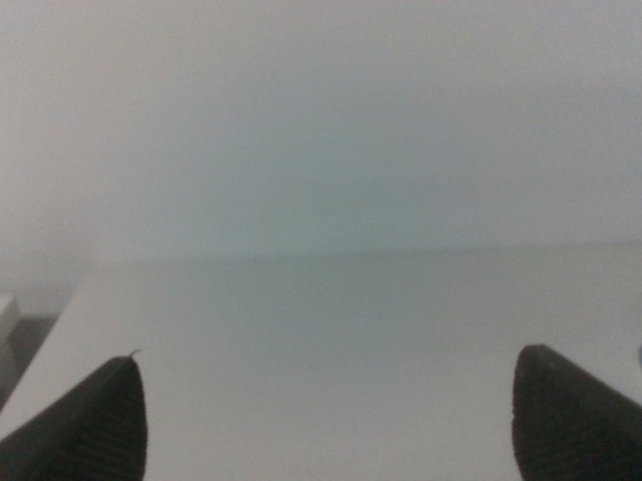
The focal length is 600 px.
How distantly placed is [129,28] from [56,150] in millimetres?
141

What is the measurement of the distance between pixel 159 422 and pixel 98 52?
345 millimetres

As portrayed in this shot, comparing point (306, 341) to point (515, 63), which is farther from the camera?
point (515, 63)

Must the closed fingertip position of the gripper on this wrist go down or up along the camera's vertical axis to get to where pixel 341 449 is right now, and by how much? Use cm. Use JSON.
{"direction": "down", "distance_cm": 10.5}

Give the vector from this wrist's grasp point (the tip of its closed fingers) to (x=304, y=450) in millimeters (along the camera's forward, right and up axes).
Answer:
(269, -13, -106)

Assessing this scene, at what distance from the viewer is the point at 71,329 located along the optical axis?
0.53 meters

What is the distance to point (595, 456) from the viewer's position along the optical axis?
88 millimetres

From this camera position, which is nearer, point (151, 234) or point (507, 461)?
point (507, 461)

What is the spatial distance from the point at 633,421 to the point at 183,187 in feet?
1.86

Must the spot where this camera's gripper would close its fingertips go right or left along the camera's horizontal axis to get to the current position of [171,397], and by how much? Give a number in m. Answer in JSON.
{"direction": "left", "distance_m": 0.111}

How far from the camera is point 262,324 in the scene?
1.737ft

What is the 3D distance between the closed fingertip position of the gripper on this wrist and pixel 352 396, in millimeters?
329

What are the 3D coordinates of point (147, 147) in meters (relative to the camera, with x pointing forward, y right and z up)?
(0.599, -0.171, 0.092)

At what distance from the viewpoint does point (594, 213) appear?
0.66 metres

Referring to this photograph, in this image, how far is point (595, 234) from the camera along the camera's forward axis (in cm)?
66.8

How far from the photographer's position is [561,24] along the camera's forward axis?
0.57 metres

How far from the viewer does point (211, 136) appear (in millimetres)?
597

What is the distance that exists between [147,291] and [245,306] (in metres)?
0.11

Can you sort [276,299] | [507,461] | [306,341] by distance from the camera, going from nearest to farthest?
[507,461]
[306,341]
[276,299]

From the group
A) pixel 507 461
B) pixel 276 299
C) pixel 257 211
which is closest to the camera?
pixel 507 461

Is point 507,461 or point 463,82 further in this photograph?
point 463,82

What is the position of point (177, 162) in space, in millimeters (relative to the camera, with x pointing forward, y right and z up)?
(607, -144, 79)

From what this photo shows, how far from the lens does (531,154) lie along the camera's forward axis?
2.050 feet

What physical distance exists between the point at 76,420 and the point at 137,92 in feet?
1.75

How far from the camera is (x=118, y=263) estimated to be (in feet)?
2.14

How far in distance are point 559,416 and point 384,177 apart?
536mm

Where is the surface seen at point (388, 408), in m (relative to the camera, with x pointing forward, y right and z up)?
(0.423, 0.047, -0.117)
